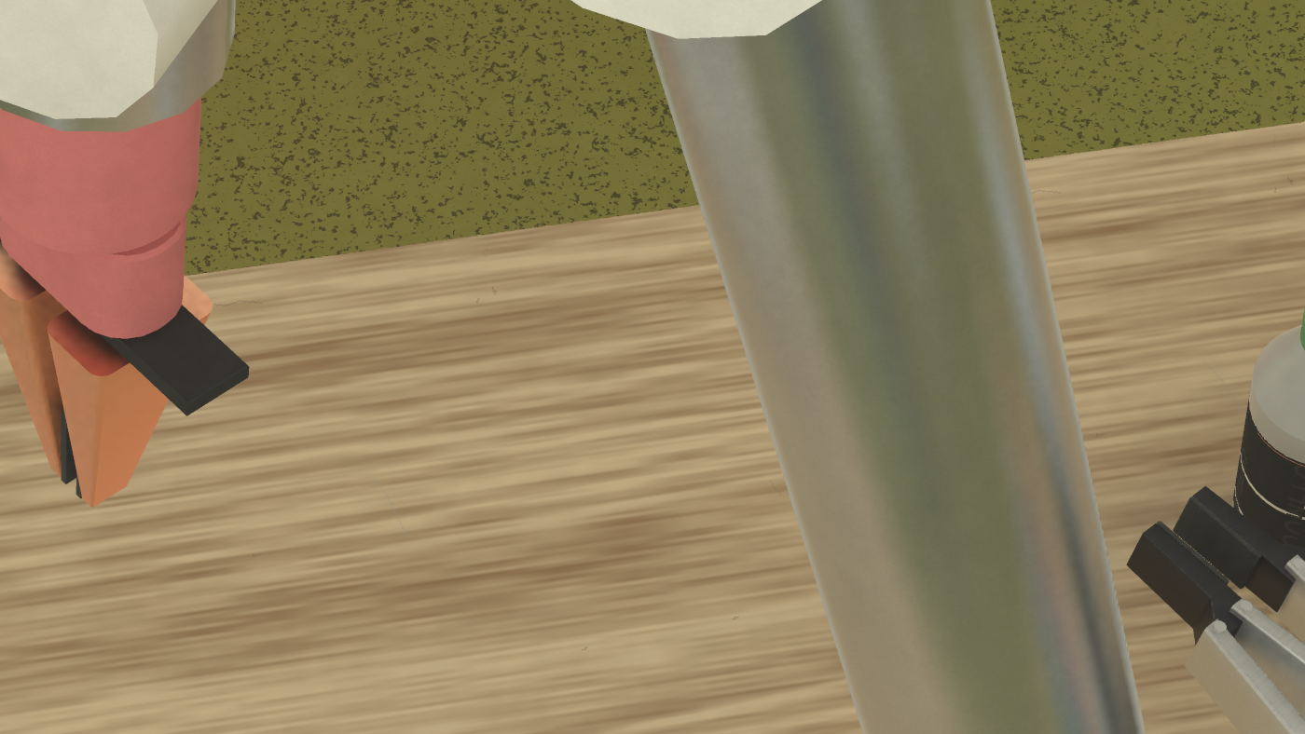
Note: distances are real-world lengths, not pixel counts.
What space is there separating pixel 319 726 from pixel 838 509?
1.811 ft

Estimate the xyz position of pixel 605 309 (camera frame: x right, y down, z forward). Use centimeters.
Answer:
(-2.0, -2.4, 149.8)

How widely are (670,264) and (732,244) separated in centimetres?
70.7

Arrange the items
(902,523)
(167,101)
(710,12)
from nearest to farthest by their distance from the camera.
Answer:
(710,12) → (902,523) → (167,101)

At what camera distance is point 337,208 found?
2434mm

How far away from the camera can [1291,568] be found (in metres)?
1.224

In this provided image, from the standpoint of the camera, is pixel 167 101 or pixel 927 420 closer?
pixel 927 420

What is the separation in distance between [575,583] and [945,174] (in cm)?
65.2

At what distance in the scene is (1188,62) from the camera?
2487mm

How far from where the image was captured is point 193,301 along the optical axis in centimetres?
103.0

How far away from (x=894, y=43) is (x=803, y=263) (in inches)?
2.61

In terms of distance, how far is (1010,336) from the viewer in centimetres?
82.5

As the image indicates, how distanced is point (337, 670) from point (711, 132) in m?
0.653

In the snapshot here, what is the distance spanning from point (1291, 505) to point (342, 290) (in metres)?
0.419

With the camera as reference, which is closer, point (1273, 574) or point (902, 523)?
point (902, 523)

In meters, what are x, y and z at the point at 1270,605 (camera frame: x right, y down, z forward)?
(0.217, 0.084, 1.237)

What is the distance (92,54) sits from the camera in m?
0.875

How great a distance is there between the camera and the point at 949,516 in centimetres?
85.4

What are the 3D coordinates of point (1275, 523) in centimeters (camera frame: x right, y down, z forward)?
(24.3, 6.1, 137.2)

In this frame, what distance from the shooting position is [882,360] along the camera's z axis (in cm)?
81.2

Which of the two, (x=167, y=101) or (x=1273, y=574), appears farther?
(x=1273, y=574)

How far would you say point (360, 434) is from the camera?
4.796 ft

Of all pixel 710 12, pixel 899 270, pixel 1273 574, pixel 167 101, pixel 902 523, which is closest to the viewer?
pixel 710 12
